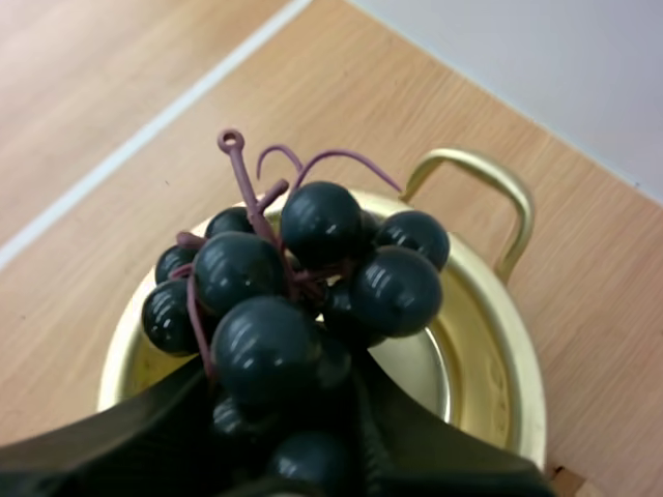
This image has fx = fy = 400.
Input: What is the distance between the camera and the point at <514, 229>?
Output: 22.7 cm
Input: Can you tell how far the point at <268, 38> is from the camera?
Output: 29.8 cm
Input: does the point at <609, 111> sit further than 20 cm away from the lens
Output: Yes
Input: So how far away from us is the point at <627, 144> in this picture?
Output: 23.0 cm
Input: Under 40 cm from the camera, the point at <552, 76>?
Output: Yes
